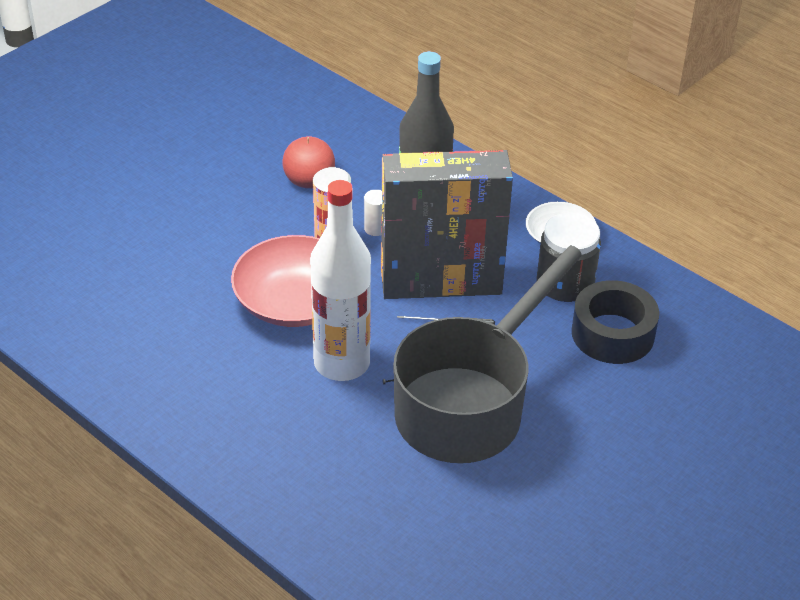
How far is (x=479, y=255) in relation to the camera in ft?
6.707

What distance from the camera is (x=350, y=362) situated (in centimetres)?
195.4

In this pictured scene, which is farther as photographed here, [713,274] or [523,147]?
[523,147]

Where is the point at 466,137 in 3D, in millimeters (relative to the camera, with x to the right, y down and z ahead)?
(150, -366, 3343)

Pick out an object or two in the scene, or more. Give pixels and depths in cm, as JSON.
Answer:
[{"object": "cylinder", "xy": [373, 212], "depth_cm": 215.4}, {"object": "bottle", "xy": [341, 292], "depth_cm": 186.3}]

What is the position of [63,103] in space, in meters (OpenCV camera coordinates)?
(-0.546, -0.319, 2.407)

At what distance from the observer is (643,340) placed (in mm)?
1989

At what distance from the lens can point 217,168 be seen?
7.525 ft

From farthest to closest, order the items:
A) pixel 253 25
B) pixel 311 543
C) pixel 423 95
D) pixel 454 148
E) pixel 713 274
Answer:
1. pixel 253 25
2. pixel 713 274
3. pixel 454 148
4. pixel 423 95
5. pixel 311 543

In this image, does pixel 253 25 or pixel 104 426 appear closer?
pixel 104 426

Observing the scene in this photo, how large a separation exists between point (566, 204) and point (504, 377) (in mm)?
367

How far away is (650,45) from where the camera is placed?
11.293 feet

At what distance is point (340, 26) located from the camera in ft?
11.994

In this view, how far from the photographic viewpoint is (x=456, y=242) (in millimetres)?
2024

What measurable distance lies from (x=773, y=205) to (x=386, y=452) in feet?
5.217

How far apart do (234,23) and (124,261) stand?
627 mm

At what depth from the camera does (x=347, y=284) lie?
1.855m

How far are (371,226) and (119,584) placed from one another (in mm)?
769
